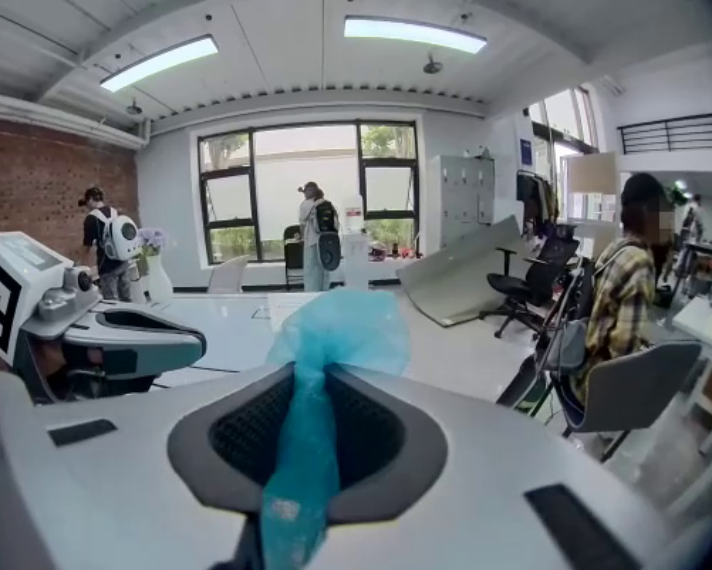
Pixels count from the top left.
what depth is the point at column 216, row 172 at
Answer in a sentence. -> The distance between the lens and the point at column 216, row 172 is 271 cm.
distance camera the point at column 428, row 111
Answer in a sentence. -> Seen from the camera, the point at column 428, row 111 lies at a depth of 272 cm.
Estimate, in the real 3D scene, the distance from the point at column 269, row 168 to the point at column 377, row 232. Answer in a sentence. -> Taking depth into account, the point at column 269, row 168 and the point at column 377, row 232 are 203 cm apart.
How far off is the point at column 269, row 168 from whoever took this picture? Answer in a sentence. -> In camera coordinates, the point at column 269, row 168 has a depth of 289 cm.
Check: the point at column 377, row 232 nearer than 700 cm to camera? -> yes
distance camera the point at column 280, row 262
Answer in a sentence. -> The range from the camera to the point at column 280, row 262 is 325 cm.
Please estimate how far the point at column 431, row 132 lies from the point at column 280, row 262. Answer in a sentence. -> Measured point to point, the point at column 431, row 132 and the point at column 280, row 262 are 313 cm apart.
